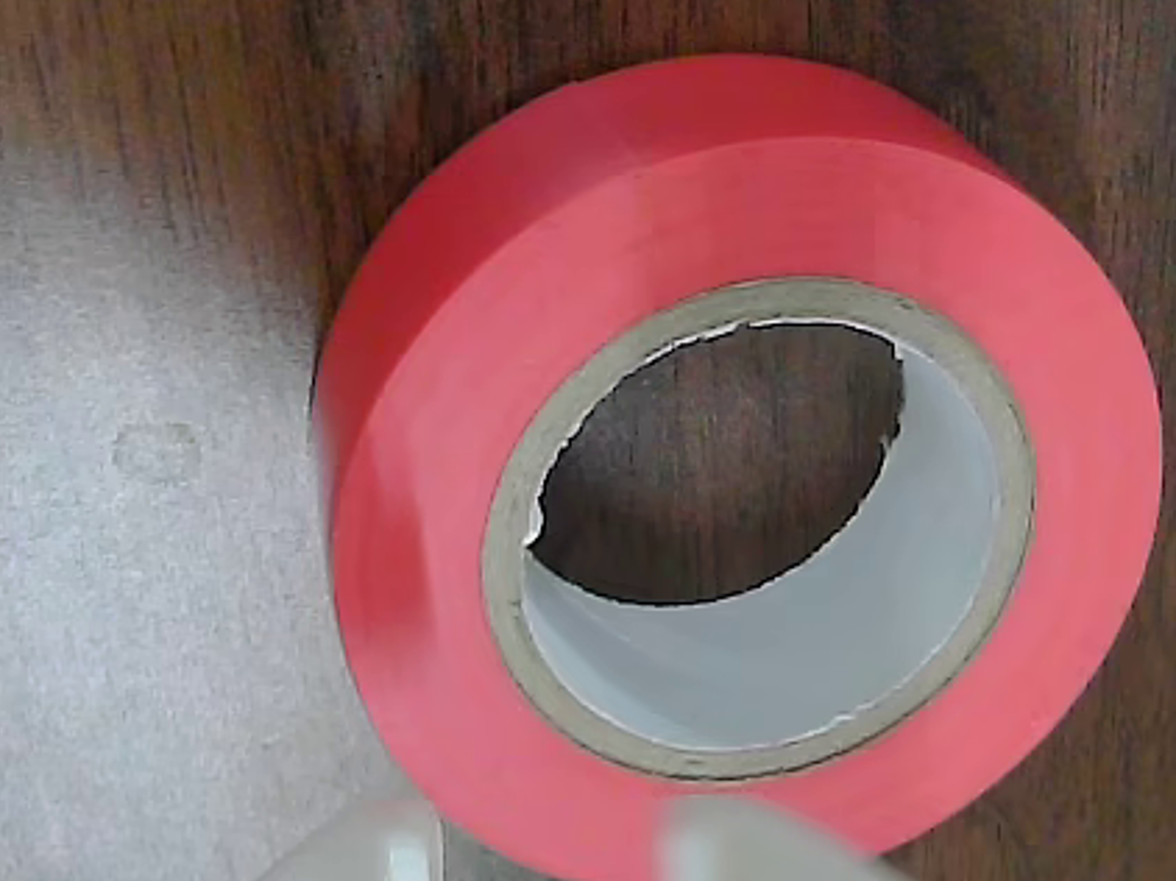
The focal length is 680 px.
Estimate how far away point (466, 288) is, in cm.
8.7
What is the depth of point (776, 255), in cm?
9.3
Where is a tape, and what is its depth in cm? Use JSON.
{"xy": [661, 207], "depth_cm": 8.8}
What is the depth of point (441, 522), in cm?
9.6
